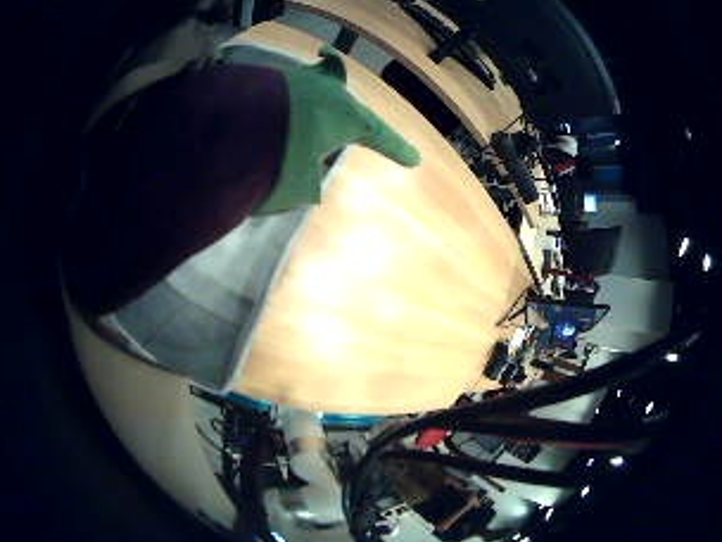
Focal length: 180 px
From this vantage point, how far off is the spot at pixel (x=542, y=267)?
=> Roughly 34.5 in.
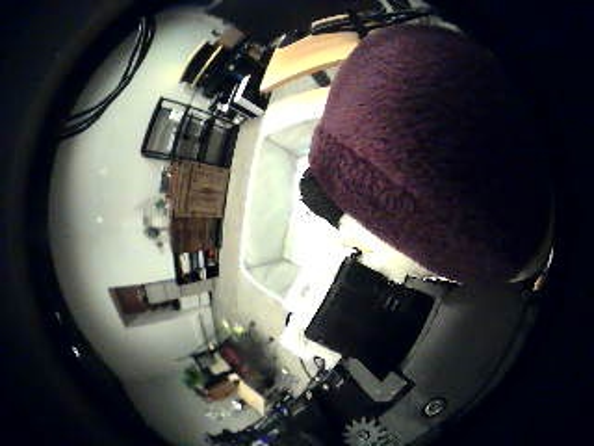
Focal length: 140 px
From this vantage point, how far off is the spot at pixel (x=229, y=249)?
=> Roughly 82.0 in.
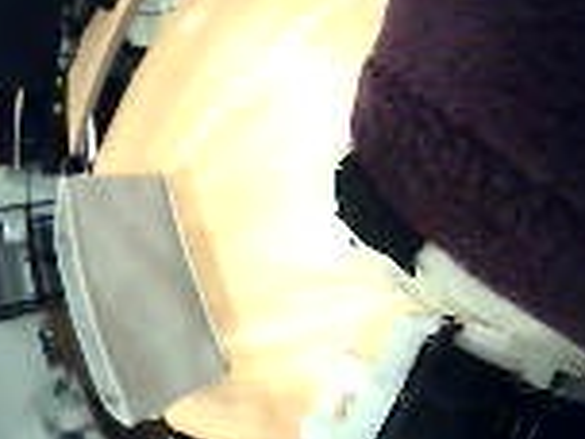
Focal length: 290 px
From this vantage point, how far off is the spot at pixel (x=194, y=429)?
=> Roughly 21.0 in.
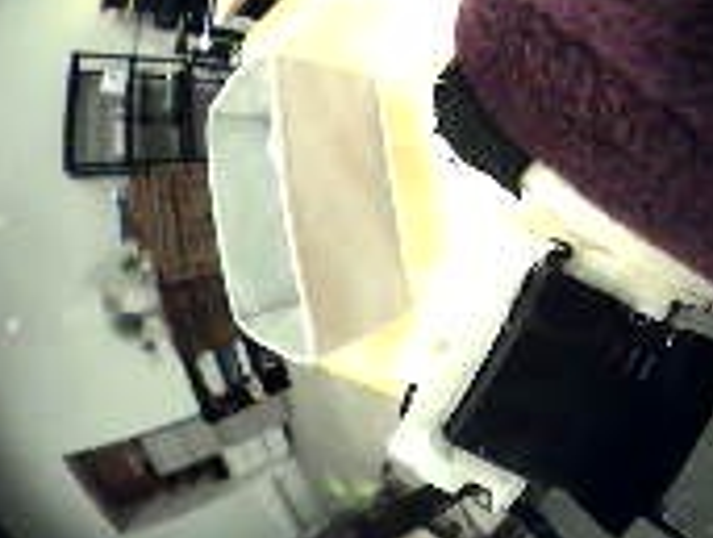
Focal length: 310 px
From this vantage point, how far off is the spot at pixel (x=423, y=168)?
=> Roughly 14.2 in.
